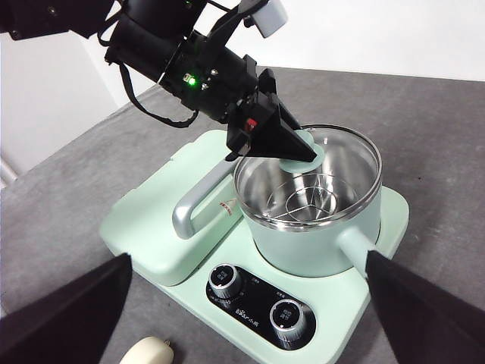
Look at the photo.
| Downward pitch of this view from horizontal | 40° |
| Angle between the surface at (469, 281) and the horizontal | 0° |
